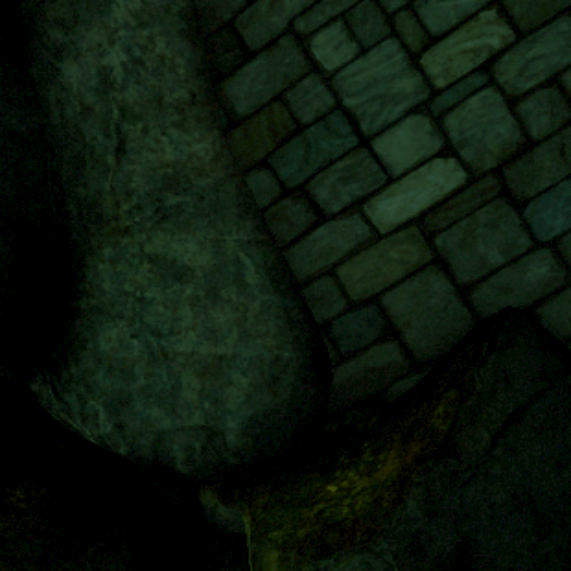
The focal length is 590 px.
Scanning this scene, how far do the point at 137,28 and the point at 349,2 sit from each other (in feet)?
7.01

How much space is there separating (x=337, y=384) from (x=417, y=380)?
2.69ft

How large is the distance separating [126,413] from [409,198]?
3551 millimetres

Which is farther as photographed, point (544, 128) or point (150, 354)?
point (150, 354)

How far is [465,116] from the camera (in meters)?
5.20

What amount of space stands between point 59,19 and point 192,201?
7.65ft

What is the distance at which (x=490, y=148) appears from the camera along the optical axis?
17.1 feet

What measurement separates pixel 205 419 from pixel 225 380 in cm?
43

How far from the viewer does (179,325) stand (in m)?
6.34

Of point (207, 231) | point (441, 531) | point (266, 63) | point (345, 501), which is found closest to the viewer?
point (441, 531)

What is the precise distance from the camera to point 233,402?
637cm

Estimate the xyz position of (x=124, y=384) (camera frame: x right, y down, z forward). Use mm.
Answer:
(-1541, 908, 6543)

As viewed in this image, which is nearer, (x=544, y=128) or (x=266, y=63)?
(x=544, y=128)

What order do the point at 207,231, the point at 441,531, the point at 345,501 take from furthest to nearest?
the point at 207,231 → the point at 345,501 → the point at 441,531

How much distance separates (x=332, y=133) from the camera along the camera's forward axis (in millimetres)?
5667

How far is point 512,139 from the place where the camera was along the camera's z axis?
5.11 m

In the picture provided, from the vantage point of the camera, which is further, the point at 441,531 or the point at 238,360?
the point at 238,360

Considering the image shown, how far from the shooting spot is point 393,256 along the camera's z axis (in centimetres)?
578

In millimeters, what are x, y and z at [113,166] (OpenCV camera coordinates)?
(-1678, -1225, 6123)

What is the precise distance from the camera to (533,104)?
195 inches

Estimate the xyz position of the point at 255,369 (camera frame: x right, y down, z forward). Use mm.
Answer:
(-252, 784, 6294)

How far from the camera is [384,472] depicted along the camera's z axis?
5.23 m

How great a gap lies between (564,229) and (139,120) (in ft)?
14.1
